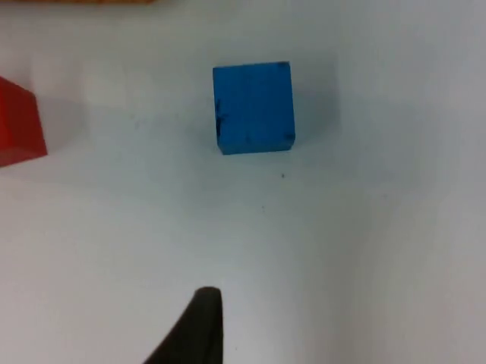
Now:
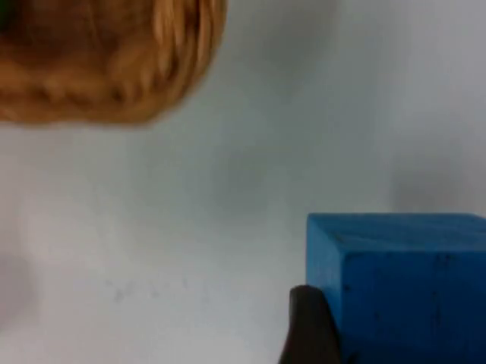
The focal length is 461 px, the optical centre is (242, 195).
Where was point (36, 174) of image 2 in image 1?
[89, 52]
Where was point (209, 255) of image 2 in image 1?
[195, 102]
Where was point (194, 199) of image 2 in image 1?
[185, 67]
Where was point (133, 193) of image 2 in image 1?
[148, 63]
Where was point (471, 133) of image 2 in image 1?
[353, 21]
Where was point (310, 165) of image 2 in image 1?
[256, 44]
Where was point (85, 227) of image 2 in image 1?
[119, 85]
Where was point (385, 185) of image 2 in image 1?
[302, 55]
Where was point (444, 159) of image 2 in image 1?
[337, 38]
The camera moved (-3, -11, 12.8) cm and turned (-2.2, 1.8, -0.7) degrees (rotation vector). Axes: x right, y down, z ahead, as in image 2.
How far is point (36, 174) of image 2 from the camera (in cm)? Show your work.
In image 1: (89, 52)
Lens distortion: small
Corrected for the turn = (89, 52) rotated by (2.2, -1.8, 0.7) degrees = (73, 29)
Parallax in y = 29 - 174 = -145 px
Pixels from centre = 29 - 195 = -166 px
Depth = (focal length × move down - pixels from centre × move ahead) / parallax = (461 × (-11) - (-166) × 12.8) / (-145) = (-5071 - (-2124.8)) / (-145) = -2946.2 / (-145) = 20.3 cm
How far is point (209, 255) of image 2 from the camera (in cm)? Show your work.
In image 1: (195, 102)
Lens distortion: small
Corrected for the turn = (195, 102) rotated by (2.2, -1.8, 0.7) degrees = (181, 82)
Parallax in y = 82 - 255 = -173 px
Pixels from centre = 82 - 195 = -113 px
Depth = (focal length × move down - pixels from centre × move ahead) / parallax = (461 × (-11) - (-113) × 12.8) / (-173) = (-5071 - (-1446.4)) / (-173) = -3624.6 / (-173) = 21.0 cm
